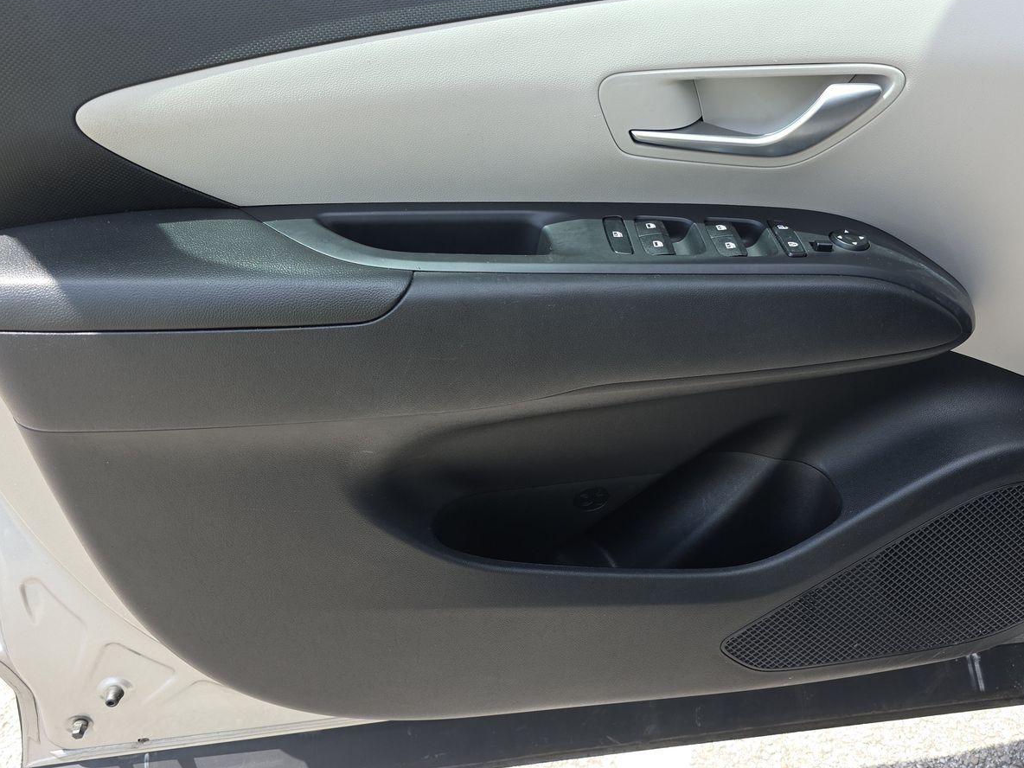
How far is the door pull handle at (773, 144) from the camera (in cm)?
57.8
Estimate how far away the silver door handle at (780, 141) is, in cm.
57.8
